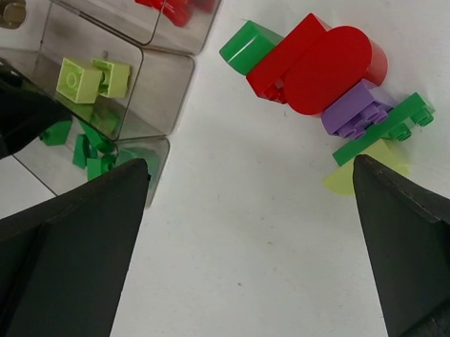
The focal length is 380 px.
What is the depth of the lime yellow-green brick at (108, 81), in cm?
34.6
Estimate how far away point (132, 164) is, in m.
0.135
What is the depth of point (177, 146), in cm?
33.7
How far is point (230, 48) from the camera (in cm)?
25.2
